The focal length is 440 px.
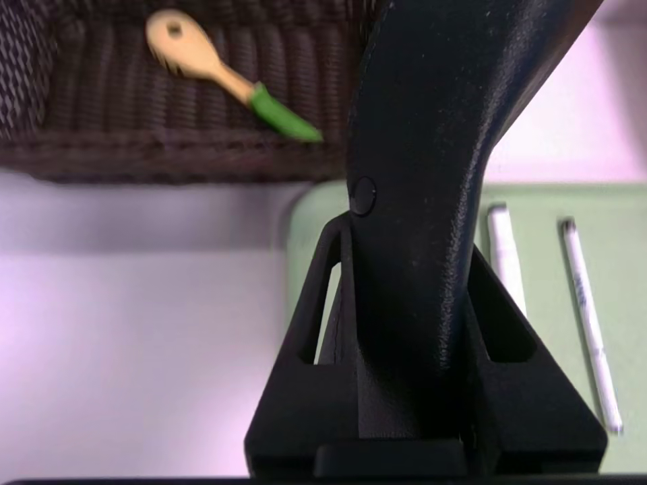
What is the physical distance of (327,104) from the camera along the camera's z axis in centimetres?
33.0

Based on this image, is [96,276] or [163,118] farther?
[163,118]

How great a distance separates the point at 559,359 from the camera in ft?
0.89

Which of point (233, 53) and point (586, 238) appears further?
point (233, 53)

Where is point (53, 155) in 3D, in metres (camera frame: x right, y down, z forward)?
(-0.126, -0.041, 0.212)

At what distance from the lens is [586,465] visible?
2.42 inches

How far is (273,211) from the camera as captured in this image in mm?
308

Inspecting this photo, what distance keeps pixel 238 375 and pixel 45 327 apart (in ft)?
0.41

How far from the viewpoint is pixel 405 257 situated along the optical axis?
9.2cm

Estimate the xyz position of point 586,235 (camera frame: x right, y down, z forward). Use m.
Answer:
(0.191, -0.005, 0.301)

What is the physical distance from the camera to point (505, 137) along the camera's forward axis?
13.08 inches

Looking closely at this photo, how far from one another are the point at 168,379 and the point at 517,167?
285 millimetres

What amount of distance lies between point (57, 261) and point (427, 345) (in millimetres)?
282

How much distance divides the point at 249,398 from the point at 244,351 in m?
0.03

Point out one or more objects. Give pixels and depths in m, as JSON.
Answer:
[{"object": "green handle", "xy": [282, 115], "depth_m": 0.313}, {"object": "dark basket", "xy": [130, 154], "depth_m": 0.211}]

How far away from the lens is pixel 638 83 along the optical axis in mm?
354

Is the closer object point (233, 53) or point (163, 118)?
point (163, 118)

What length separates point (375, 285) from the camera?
0.329 feet
